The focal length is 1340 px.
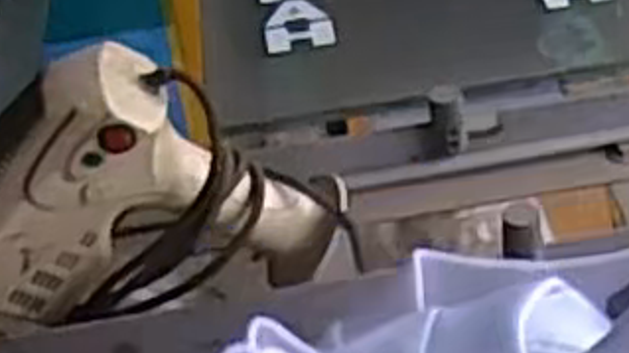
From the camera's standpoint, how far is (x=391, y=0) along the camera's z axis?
1277 mm

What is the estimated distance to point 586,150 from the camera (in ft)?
3.329

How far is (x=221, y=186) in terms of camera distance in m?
0.906

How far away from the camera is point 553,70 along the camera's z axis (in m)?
1.132

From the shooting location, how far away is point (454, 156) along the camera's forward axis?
3.311ft

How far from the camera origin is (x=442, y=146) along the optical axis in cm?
100.7

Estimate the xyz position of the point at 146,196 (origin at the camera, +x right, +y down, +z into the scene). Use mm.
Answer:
(-109, 13, 884)

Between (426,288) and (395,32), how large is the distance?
837 millimetres

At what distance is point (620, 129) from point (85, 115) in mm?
419

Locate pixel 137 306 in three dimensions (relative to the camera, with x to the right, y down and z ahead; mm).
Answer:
(-124, 91, 954)

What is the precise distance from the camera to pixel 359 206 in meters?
0.985

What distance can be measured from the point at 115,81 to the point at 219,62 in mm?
364

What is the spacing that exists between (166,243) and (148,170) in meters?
0.063

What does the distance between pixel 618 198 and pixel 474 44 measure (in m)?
0.246

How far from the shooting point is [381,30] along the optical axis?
123.2 centimetres

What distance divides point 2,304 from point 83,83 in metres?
0.183

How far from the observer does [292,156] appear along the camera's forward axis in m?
1.008

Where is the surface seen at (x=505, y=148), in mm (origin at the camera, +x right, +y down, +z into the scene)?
(146, -21, 1014)
